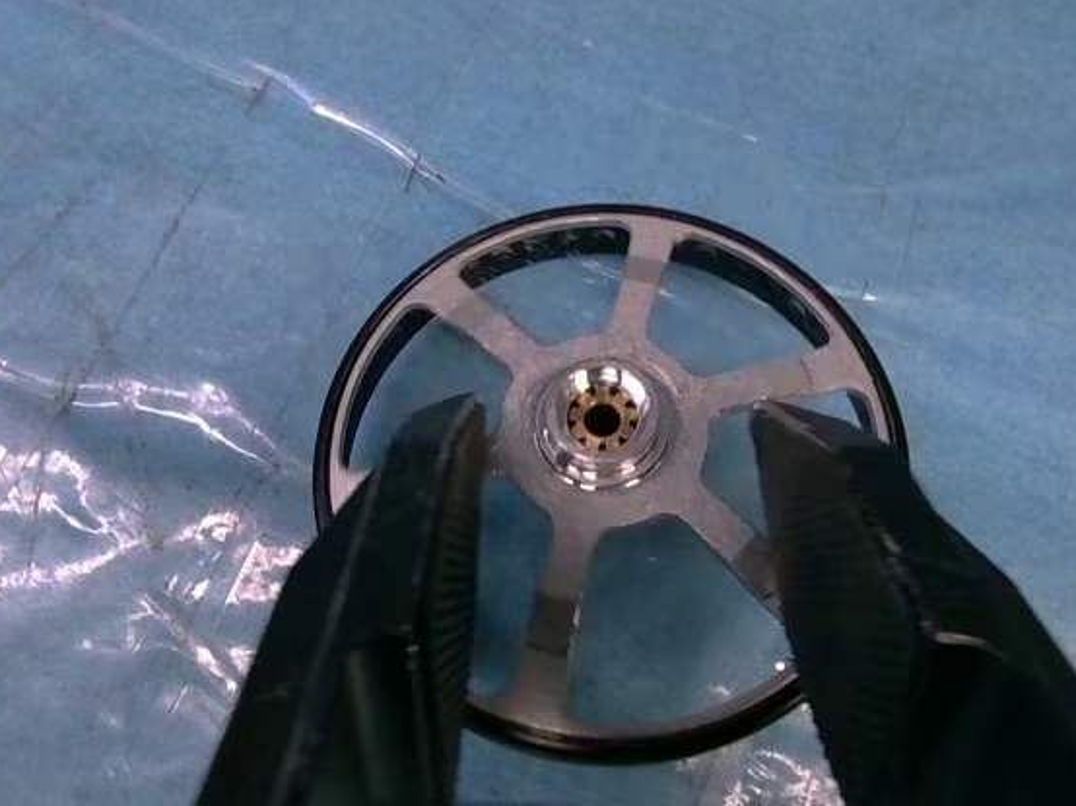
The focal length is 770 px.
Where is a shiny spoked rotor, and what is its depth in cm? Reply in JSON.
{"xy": [603, 426], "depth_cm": 11.3}
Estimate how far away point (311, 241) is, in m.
0.141
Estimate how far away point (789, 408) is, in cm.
9.3
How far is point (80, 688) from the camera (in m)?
0.115
